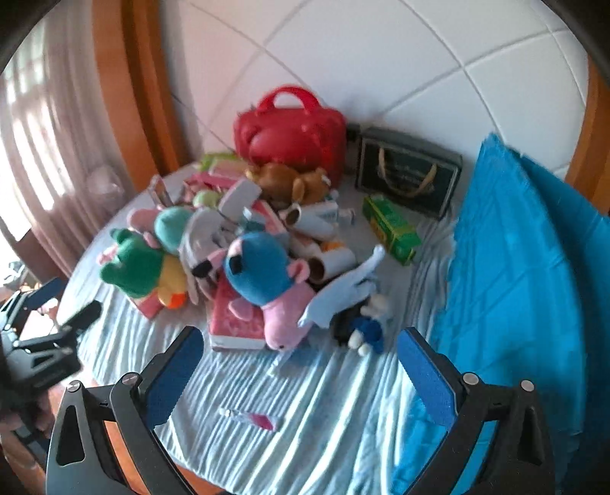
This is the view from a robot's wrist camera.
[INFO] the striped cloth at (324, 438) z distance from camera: 26.3 cm
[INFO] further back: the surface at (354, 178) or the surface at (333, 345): the surface at (354, 178)
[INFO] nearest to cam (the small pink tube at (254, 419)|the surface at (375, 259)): the small pink tube at (254, 419)
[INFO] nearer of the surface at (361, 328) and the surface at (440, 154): the surface at (361, 328)
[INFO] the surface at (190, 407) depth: 29.1 cm
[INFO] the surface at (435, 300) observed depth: 38.7 cm
